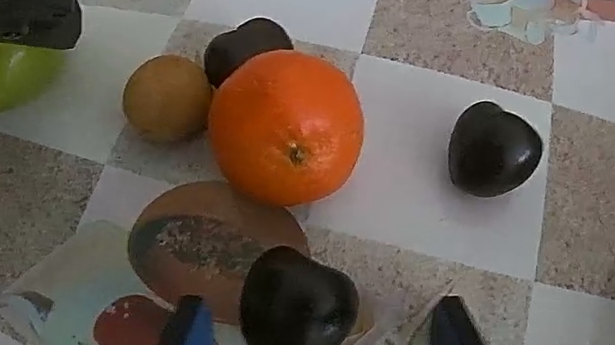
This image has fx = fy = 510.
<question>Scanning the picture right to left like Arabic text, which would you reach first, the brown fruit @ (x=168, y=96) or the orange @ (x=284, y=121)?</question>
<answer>the orange</answer>
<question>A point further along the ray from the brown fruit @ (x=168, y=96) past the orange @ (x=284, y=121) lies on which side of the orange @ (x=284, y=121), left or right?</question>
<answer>right</answer>
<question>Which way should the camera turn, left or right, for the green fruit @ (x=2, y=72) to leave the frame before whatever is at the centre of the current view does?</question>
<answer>right</answer>
